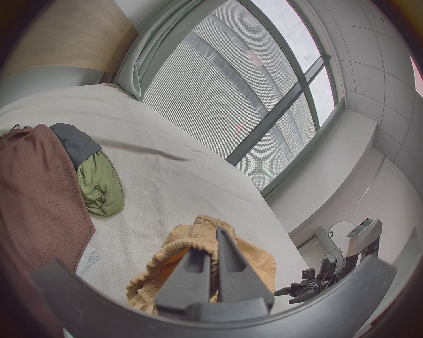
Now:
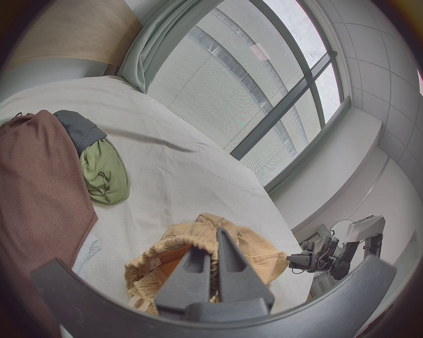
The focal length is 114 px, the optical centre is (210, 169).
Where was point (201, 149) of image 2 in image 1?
[196, 157]
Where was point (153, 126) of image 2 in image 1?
[148, 136]
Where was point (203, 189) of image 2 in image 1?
[197, 198]
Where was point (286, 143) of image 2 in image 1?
[282, 146]
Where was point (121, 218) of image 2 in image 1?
[117, 229]
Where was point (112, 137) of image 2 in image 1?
[107, 149]
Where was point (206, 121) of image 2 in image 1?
[202, 128]
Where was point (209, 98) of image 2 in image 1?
[204, 106]
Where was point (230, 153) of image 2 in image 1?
[226, 159]
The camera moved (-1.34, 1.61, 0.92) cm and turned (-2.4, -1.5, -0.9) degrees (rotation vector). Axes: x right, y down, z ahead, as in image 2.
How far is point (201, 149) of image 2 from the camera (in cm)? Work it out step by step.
In image 1: (196, 157)
Lens distortion: small
Corrected for the turn = (196, 157) rotated by (2.4, 1.5, 0.9) degrees = (199, 152)
Shift in y = 152 - 149 = 3 px, too small to triangulate
Depth by eye ≈ 72.6 cm
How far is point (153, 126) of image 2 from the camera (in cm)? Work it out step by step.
In image 1: (148, 136)
Lens distortion: too large to triangulate
Depth by eye ≈ 47.9 cm
